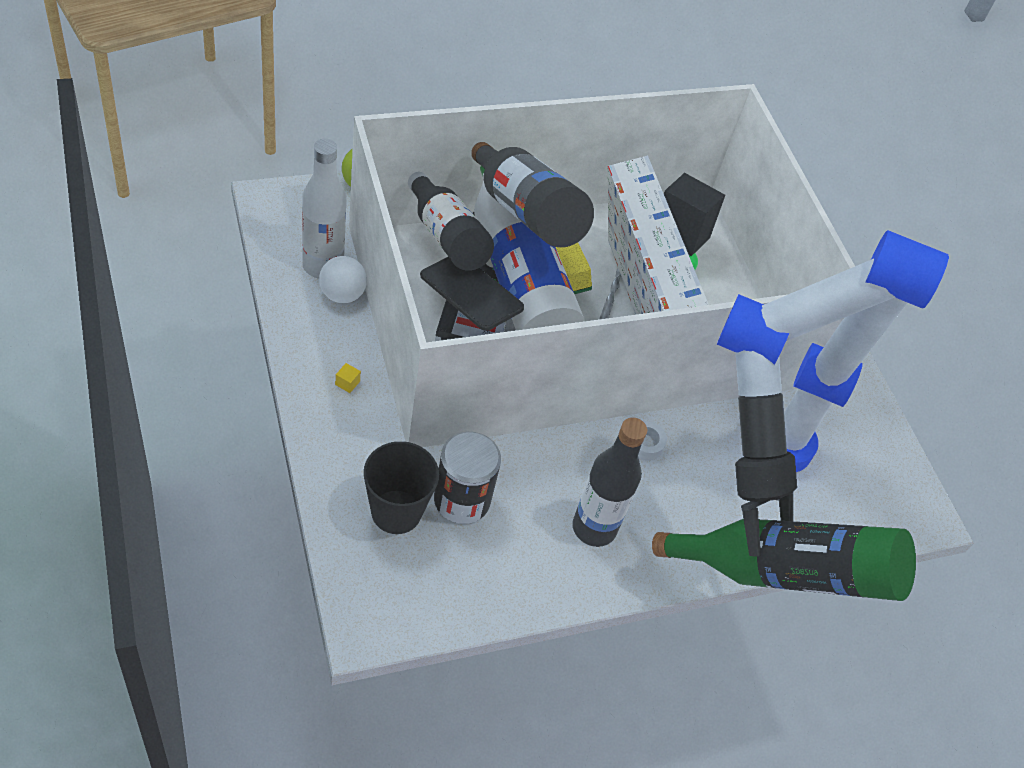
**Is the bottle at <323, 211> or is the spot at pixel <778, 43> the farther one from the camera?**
the spot at pixel <778, 43>

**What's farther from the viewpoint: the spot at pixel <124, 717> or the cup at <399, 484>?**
the spot at pixel <124, 717>

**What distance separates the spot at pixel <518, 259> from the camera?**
approximately 5.2 feet

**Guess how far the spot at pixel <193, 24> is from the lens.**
approximately 8.6 feet

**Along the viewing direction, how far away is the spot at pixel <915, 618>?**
approximately 8.3 feet

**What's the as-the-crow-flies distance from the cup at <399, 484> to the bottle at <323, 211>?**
approximately 1.3 feet

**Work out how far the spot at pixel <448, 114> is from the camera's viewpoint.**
approximately 5.5 feet

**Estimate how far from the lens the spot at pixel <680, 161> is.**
approximately 6.2 feet

